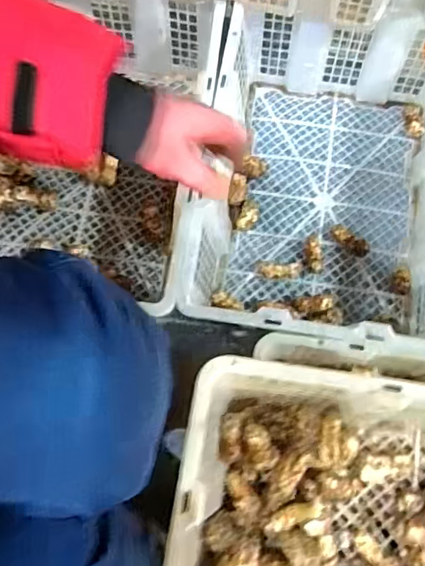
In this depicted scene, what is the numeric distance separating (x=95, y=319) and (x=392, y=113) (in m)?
0.706

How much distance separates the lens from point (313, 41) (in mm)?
752

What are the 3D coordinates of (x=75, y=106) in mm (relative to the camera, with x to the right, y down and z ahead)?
(-91, -117, 346)

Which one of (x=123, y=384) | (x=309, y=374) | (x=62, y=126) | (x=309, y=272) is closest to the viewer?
(x=123, y=384)

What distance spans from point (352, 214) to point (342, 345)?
0.262m

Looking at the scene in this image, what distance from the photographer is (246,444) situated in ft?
1.657

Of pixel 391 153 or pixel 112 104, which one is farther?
pixel 391 153

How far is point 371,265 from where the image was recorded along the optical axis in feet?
2.469

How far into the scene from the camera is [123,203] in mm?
801

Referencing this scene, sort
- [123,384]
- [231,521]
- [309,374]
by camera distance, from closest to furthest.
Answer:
[123,384] < [309,374] < [231,521]

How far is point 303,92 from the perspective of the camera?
82.8cm

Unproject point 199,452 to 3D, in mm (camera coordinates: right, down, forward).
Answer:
(-10, 134, 416)

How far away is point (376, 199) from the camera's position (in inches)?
30.59

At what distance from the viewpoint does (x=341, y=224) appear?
2.475 ft

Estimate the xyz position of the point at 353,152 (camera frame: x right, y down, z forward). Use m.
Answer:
(0.222, -0.206, 0.800)

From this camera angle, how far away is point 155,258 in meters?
0.782

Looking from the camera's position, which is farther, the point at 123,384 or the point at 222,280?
the point at 222,280

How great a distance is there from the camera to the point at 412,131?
79.6 cm

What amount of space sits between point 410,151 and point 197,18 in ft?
1.251

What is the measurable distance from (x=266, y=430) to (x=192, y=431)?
4.41 inches

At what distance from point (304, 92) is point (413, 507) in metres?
0.620

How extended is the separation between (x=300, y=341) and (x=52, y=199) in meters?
0.443

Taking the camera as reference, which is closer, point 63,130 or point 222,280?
point 63,130
